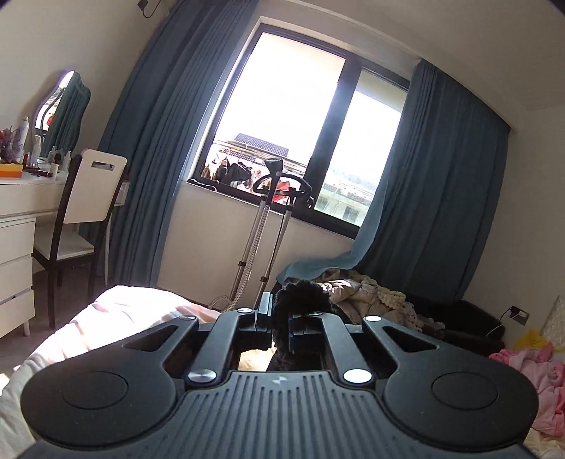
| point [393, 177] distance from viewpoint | 1.64 m |
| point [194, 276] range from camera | 1.74 m |
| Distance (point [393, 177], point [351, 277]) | 0.74 m |
